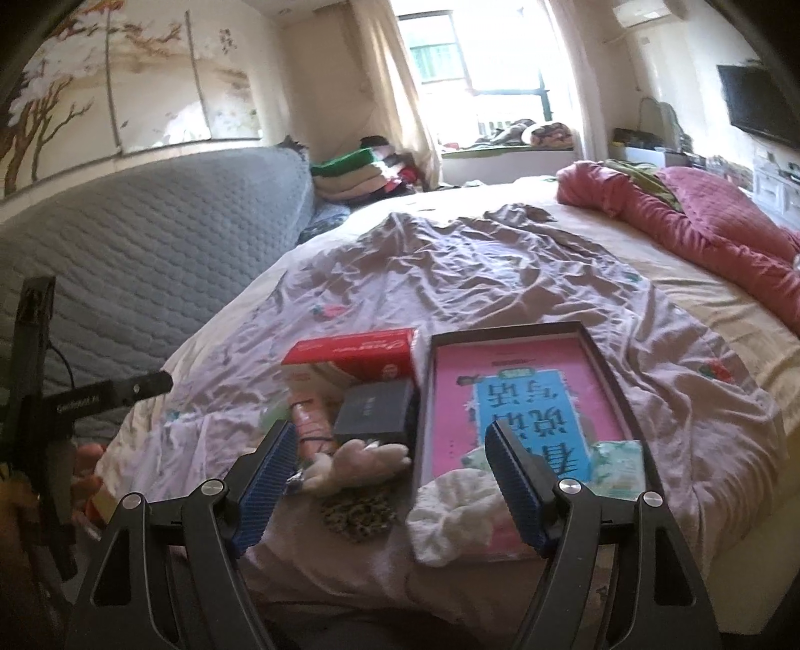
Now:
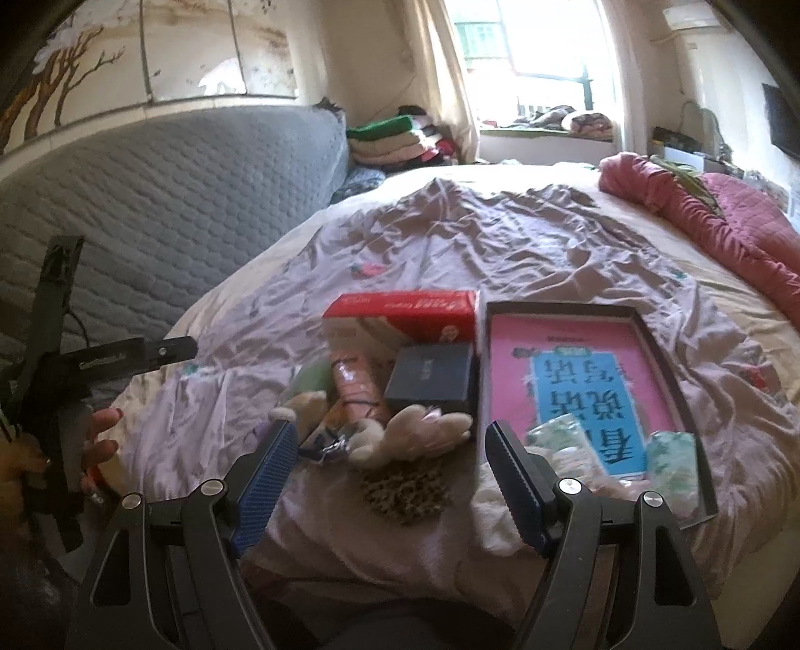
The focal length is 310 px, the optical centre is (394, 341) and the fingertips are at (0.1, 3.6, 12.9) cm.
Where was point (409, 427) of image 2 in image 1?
[350, 459]
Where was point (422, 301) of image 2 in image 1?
[365, 343]
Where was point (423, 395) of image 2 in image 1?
[365, 430]
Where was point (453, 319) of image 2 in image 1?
[392, 358]
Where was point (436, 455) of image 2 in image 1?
[380, 481]
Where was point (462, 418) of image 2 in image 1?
[397, 448]
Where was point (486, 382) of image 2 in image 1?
[429, 411]
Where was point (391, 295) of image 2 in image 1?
[340, 339]
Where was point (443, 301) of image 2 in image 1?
[384, 341]
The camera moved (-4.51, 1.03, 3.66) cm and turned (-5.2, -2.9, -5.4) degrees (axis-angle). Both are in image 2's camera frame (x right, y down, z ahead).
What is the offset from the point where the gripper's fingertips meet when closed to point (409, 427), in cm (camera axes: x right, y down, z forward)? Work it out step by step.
Match in image 1: (350, 459)
Lens distortion: too large to triangulate
Depth ≈ 23.1 cm
Right of the camera ≈ 1.2 cm
Down from the camera ≈ 6.6 cm
Offset = (right, down, depth) - fingertips = (1.2, 6.6, 23.1) - (0.1, 3.6, 12.9) = (1.1, 3.0, 10.2) cm
Between the fingers? no
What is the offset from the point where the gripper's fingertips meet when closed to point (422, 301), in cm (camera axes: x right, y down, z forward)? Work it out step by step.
Match in image 1: (365, 343)
Lens distortion: small
Without the rotation = (365, 343) rotated by (5.2, 2.9, 5.4) degrees = (382, 313)
Disparity in x = 382 - 422 = -40 px
Pixels from centre = 382 - 394 = -12 px
Depth = (focal length * move right - pixels from centre * move ahead) / disparity = (310 * (-4.51) - (-12) * 3.66) / (-40) = (-1398.1 - (-43.92)) / (-40) = -1354.18 / (-40) = 33.9 cm
Right of the camera = (x - centre x) * depth / focal length = (422 - 394) * 33.9 / 310 = 3.1 cm
Down from the camera = (y - centre y) * depth / focal length = (301 - 341) * 33.9 / 310 = -4.4 cm
Offset = (right, down, depth) - fingertips = (3.1, -4.4, 33.9) - (0.1, 3.6, 12.9) = (3.0, -8.0, 21.0) cm
Between the fingers? no
